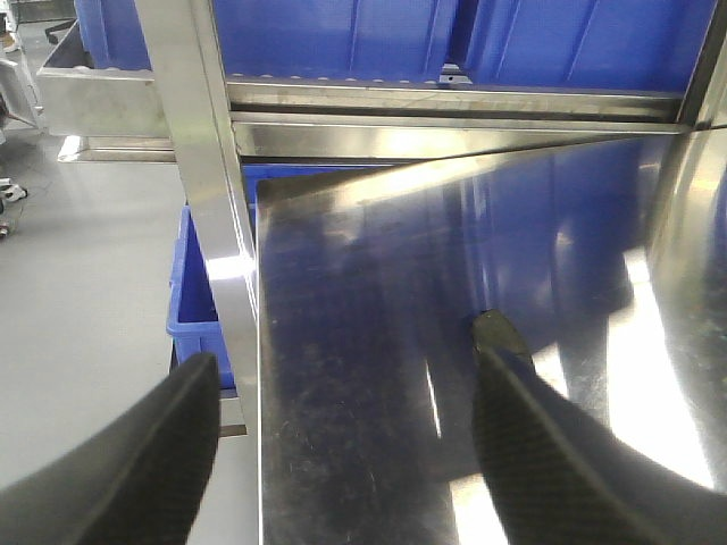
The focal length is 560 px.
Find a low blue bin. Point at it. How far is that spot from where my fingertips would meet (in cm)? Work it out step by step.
Where the fingertips would meet: pixel (350, 387), depth: about 12.0 cm
Low blue bin: pixel (586, 44), depth: about 71.9 cm
Ahead = object depth - fingertip depth = 71.9 - 12.0 = 59.9 cm
Right of the fingertips: about 30.2 cm
Down from the fingertips: about -28.9 cm
Distance = sqrt(ahead^2 + right^2 + down^2) = sqrt(59.9^2 + 30.2^2 + (-28.9)^2) = 73.0 cm
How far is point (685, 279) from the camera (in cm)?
48.1
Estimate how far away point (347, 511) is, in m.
0.331
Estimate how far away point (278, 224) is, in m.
0.571
